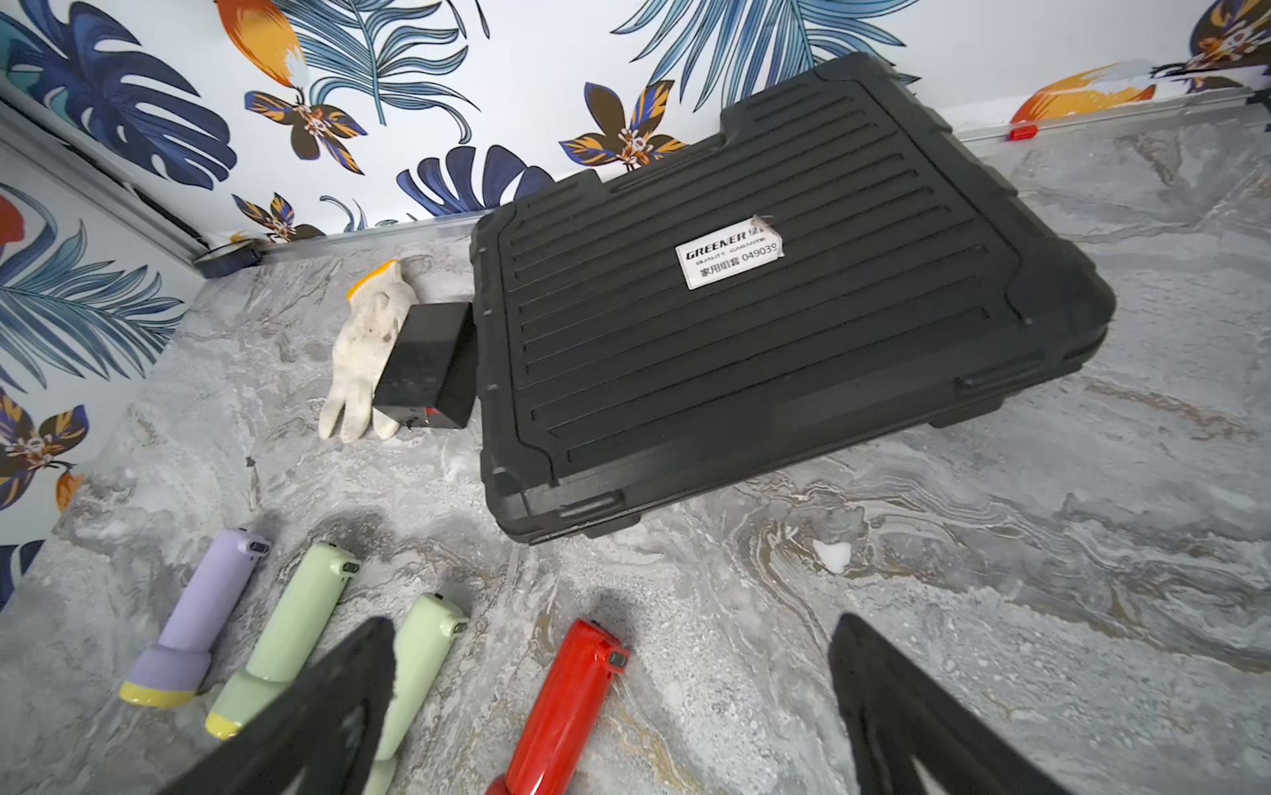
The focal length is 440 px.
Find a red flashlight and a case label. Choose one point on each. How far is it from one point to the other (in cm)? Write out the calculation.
Red flashlight: at (593, 658), depth ≈ 25.9 cm
Case label: at (743, 246), depth ≈ 30.1 cm
Difference across the image ≈ 25.7 cm
Depth difference = 30.1 − 25.9 = 4.2 cm
Total distance = √(difference across the image² + depth difference²) = √(25.7² + 4.2²) = 26.0 cm
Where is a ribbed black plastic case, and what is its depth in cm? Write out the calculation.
Location: (655, 390)
Edges: (477, 372), (1019, 202)
Size in the image = √((1019 − 477)² + (372 − 202)²) = 568 px
Real size ≈ 35.1 cm
Distance = focal length × real size / size in the image = 440 × 35.1 / 568 = 27.2 cm
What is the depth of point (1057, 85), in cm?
37.1
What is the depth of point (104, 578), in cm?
45.0
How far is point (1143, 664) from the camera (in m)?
0.22
